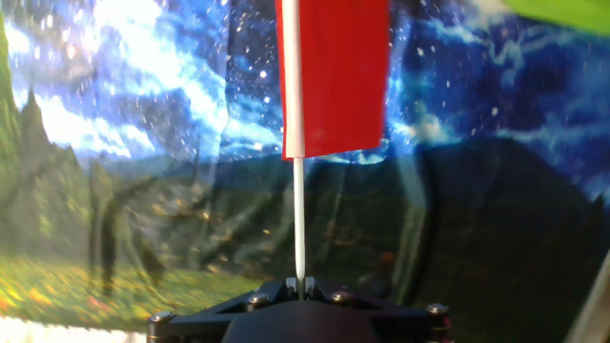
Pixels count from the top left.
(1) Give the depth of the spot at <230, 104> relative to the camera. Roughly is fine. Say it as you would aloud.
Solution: Sixty-six centimetres.
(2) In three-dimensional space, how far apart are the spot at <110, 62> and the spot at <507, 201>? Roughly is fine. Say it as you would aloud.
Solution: Sixty-five centimetres.
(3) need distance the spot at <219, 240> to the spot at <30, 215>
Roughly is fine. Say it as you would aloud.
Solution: Thirty-two centimetres.
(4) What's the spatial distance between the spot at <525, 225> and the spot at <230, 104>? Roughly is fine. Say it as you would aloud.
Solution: Fifty centimetres.
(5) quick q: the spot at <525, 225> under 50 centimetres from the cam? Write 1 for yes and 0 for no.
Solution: 0
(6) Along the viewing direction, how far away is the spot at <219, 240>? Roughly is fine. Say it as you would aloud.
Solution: Seventy-two centimetres.
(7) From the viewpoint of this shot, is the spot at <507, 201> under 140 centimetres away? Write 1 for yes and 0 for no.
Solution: 1
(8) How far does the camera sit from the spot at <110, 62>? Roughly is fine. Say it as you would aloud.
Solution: Sixty-six centimetres.
